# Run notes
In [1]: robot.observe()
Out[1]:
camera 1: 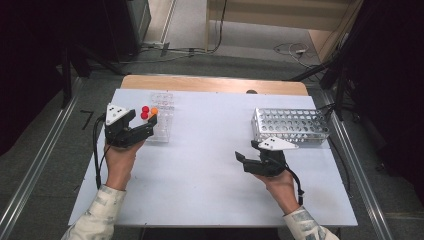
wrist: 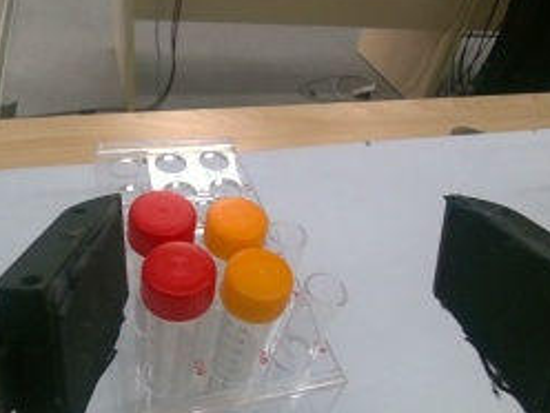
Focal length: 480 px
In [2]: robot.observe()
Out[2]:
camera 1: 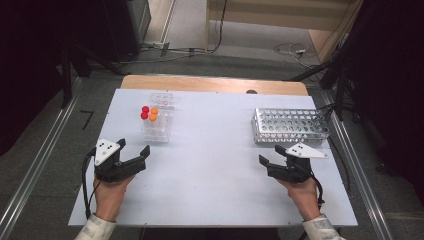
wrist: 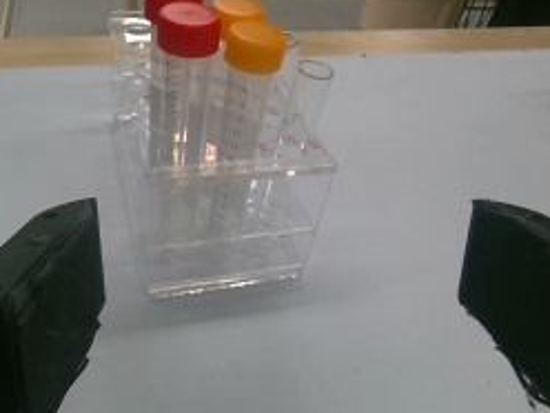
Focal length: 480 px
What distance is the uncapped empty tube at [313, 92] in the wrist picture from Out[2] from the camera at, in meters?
0.19
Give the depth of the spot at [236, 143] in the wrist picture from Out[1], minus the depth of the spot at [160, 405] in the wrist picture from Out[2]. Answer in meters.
0.26
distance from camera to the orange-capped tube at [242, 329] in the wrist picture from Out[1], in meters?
0.14
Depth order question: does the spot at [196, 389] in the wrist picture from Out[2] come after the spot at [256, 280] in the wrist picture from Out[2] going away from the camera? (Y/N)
N
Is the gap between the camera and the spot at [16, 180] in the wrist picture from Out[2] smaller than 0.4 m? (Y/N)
Y
